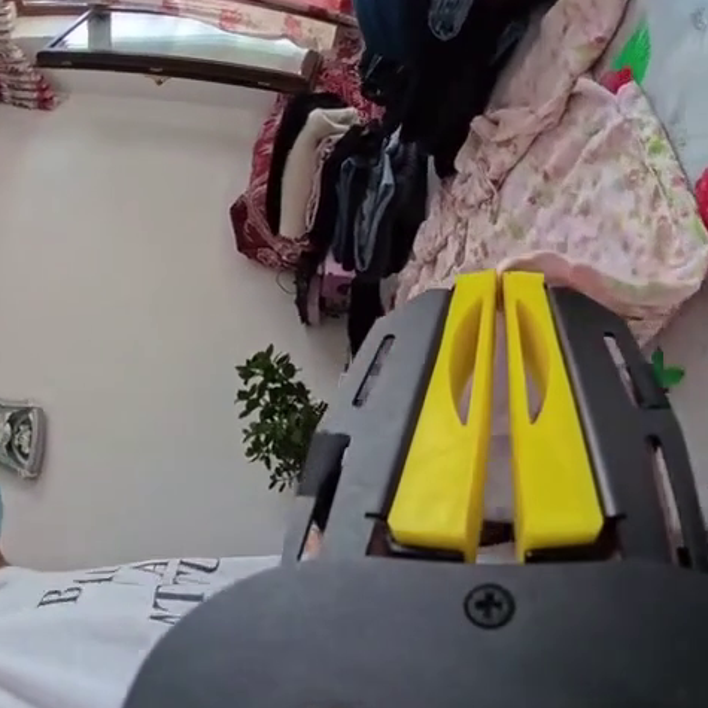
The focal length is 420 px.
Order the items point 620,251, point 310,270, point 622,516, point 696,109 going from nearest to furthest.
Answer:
point 622,516, point 696,109, point 620,251, point 310,270

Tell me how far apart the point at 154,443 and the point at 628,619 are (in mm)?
1928

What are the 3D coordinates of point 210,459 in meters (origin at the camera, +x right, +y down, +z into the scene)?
(-0.606, 0.443, 1.737)

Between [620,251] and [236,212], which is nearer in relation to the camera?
[620,251]

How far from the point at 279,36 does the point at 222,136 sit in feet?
2.165

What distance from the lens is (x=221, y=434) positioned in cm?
177.2

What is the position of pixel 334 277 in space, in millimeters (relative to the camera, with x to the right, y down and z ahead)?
(-80, -289, 1621)

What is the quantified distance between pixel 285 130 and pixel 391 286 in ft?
1.935

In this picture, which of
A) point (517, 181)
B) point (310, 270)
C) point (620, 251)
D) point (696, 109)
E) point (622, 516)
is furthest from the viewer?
point (310, 270)

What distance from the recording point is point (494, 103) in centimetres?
64.1

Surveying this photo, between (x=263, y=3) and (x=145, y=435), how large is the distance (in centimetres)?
192.6

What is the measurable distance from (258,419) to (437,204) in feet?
2.994

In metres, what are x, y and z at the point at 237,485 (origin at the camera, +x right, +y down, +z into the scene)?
(-0.495, 0.541, 1.726)

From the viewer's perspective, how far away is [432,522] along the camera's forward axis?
6.5cm

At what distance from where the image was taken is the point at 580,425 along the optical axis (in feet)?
0.229

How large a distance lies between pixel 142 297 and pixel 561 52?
1.933 metres

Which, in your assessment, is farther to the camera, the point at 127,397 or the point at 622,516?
the point at 127,397

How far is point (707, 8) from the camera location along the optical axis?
17.6 centimetres

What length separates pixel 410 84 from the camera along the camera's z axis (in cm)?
69.0

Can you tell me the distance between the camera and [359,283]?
61.05 inches

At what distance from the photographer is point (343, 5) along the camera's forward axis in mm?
1482

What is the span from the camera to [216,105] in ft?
7.040
